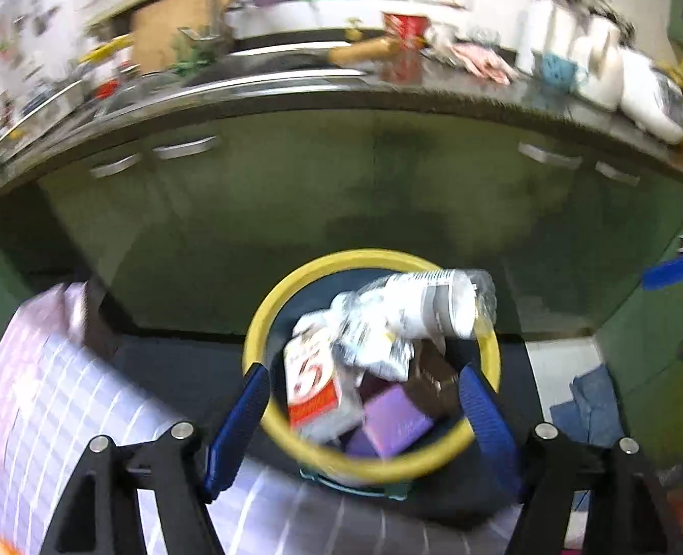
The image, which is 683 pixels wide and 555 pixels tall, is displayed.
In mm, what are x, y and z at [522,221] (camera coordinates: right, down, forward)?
(370, -119, 561)

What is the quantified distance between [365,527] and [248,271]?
2.121 ft

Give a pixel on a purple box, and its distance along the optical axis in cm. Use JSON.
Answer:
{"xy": [397, 422], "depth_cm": 26.1}

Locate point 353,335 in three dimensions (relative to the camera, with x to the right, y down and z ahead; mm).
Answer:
(10, 53, 281)

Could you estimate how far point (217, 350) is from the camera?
100.0 cm

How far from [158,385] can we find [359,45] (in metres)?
1.120

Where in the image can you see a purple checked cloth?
(62, 414)

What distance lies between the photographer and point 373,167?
19.60 inches

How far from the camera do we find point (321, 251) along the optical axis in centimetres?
65.9

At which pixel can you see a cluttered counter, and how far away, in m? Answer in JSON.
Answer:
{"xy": [468, 94], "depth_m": 0.377}

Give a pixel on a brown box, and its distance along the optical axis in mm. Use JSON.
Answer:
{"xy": [433, 379], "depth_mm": 265}

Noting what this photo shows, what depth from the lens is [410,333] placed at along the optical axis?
28.6 centimetres

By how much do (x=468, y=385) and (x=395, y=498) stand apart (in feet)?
2.659

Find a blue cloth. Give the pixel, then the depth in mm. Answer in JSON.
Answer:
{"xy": [590, 409], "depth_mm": 770}

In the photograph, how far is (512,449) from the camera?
6.4 cm

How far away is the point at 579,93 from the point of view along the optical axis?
486mm

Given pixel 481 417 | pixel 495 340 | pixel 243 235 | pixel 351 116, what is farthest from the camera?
pixel 243 235

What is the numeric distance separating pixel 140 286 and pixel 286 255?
1.603 ft

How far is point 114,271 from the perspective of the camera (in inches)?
28.97

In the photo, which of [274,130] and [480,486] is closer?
[274,130]

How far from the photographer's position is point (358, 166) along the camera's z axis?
1.633 feet

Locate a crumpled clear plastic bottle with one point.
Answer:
[428, 302]

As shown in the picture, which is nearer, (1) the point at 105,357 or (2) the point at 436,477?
(2) the point at 436,477
